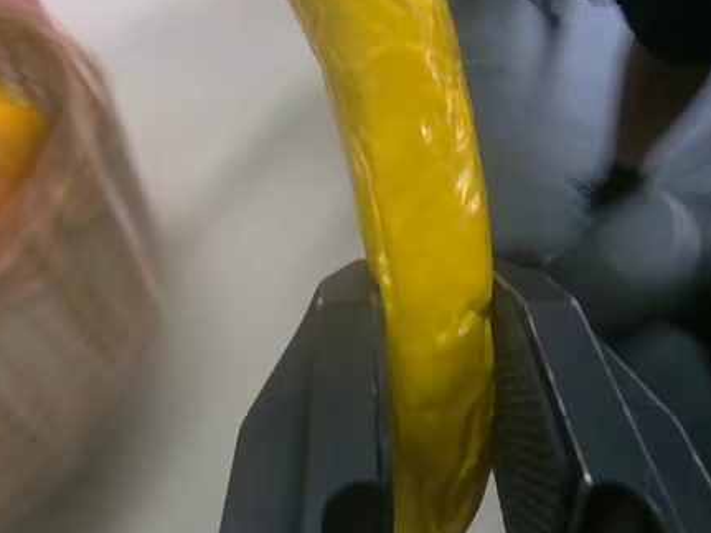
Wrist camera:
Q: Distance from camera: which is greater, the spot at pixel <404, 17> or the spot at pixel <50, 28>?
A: Of the spot at pixel <404, 17> and the spot at pixel <50, 28>, the one farther from the camera is the spot at pixel <50, 28>.
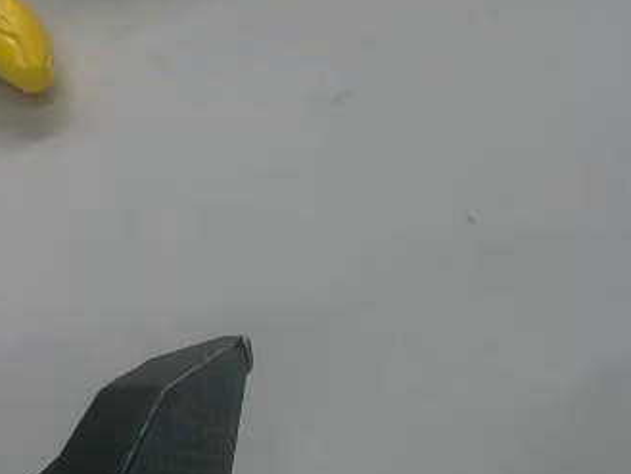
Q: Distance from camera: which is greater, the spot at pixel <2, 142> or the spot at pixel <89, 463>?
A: Of the spot at pixel <2, 142> and the spot at pixel <89, 463>, the one farther from the camera is the spot at pixel <2, 142>.
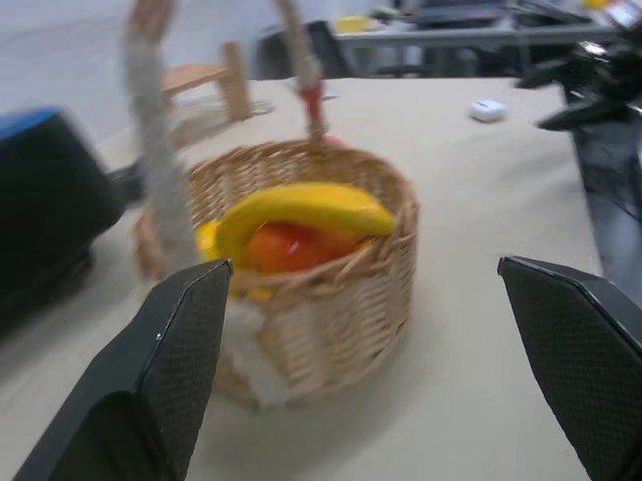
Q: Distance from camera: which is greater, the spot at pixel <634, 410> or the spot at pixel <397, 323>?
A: Of the spot at pixel <634, 410> and the spot at pixel <397, 323>, the one farther from the camera is the spot at pixel <397, 323>.
